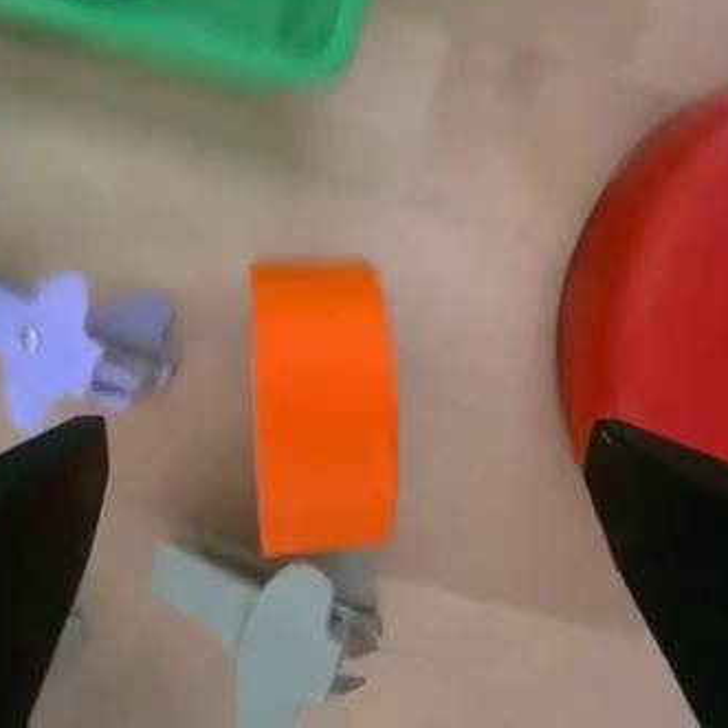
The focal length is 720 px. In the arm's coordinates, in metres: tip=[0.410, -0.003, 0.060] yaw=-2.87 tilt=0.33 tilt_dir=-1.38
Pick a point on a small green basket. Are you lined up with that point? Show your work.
Small green basket: at (236, 9)
Spot straight below the gripper: (346, 434)
Offset right in the picture ≈ -0.023 m
Offset up in the picture ≈ 0.098 m
Picture right, in the arm's axes = (cos(yaw), sin(yaw)) = (cos(-2.87), sin(-2.87)) = (-0.963, -0.268)
Picture up, in the arm's axes = (-sin(yaw), cos(yaw)) = (0.268, -0.963)
Move = offset right × picture right + offset up × picture up = -0.023 × (-0.963, -0.268) + 0.098 × (0.268, -0.963) = (0.048, -0.088) m
Goal = tip + move = (0.410, -0.003) + (0.048, -0.088) = (0.458, -0.091) m
Distance to move = √(0.048² + (-0.088)²) = 0.100 m
Lined up (within 0.02 m)? 0.100 ≥ 0.02, so no
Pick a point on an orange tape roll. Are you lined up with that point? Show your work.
Orange tape roll: at (324, 353)
Spot straight below the gripper: (346, 434)
Offset right in the picture ≈ -0.004 m
Offset up in the picture ≈ 0.015 m
Picture right, in the arm's axes = (cos(yaw), sin(yaw)) = (cos(-2.87), sin(-2.87)) = (-0.963, -0.268)
Picture up, in the arm's axes = (-sin(yaw), cos(yaw)) = (0.268, -0.963)
Move = offset right × picture right + offset up × picture up = -0.004 × (-0.963, -0.268) + 0.015 × (0.268, -0.963) = (0.008, -0.013) m
Goal = tip + move = (0.410, -0.003) + (0.008, -0.013) = (0.418, -0.016) m
Distance to move = √(0.008² + (-0.013)²) = 0.015 m
Lined up (within 0.02 m)? 0.015 < 0.02, so yes
